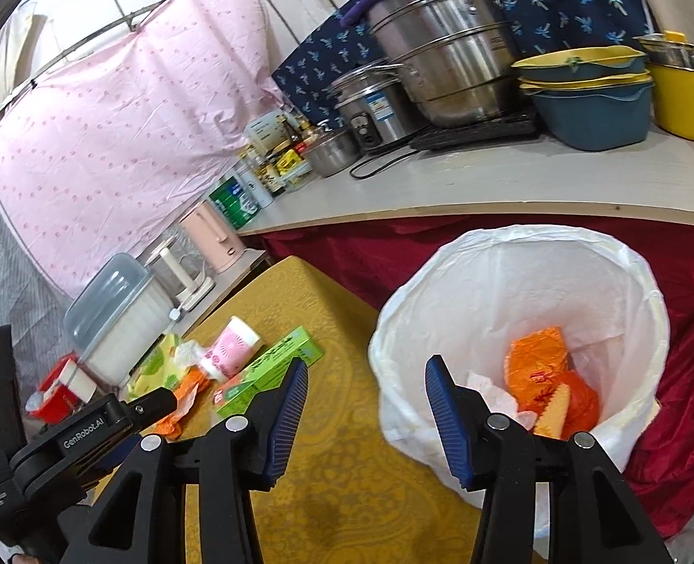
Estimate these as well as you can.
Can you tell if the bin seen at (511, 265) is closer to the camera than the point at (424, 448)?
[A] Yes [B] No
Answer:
B
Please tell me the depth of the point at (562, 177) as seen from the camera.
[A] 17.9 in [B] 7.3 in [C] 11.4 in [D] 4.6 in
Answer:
C
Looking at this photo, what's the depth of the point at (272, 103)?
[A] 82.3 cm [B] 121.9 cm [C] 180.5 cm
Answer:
B
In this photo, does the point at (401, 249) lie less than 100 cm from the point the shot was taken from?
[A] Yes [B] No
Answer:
A
